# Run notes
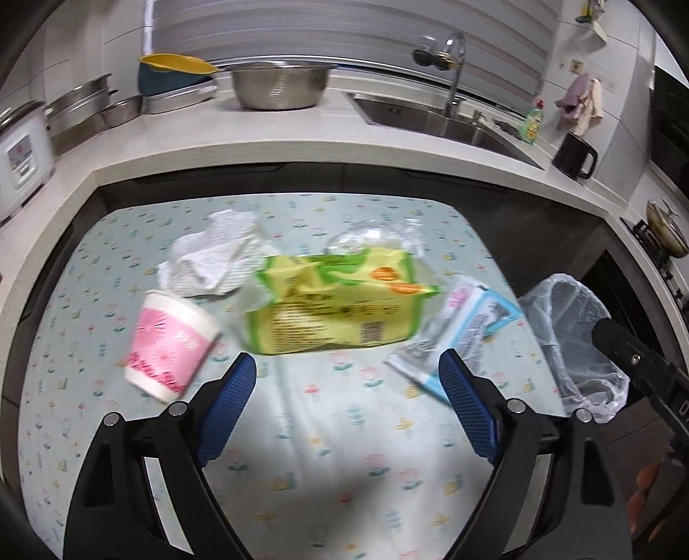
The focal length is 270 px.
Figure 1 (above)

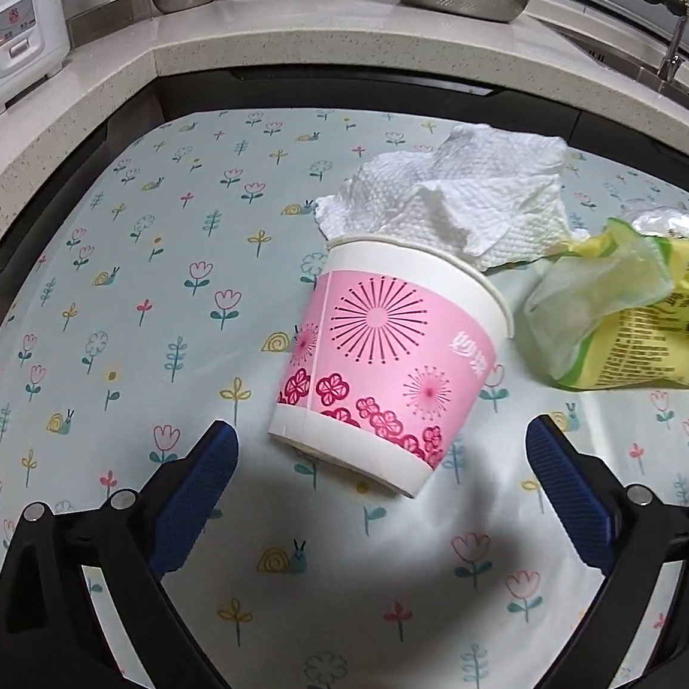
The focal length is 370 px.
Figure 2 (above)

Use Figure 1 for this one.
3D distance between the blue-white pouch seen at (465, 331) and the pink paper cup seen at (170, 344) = 24.0 centimetres
